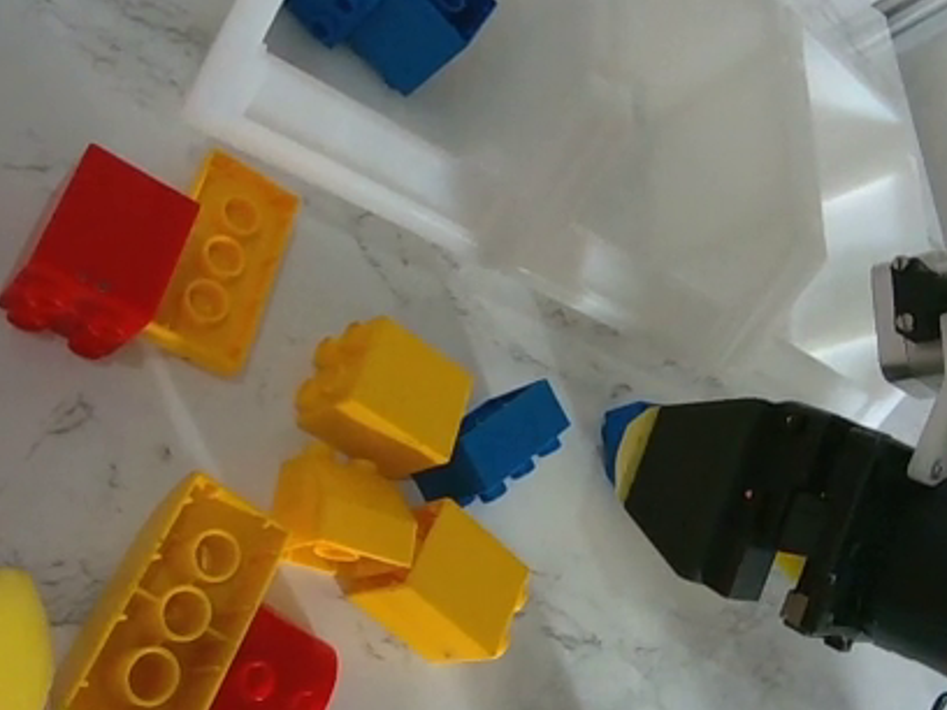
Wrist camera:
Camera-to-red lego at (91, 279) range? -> 219 millimeters
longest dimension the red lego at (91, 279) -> 47 millimeters
